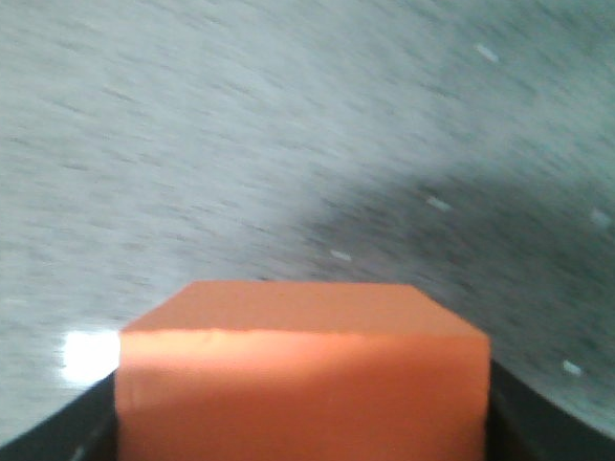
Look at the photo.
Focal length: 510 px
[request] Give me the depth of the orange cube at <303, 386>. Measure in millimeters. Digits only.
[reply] 81
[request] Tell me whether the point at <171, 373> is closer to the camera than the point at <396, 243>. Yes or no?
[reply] yes
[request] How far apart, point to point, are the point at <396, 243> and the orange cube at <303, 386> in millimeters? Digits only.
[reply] 113
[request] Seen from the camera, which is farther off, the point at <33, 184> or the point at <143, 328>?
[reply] point at <33, 184>
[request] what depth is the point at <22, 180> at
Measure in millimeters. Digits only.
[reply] 199
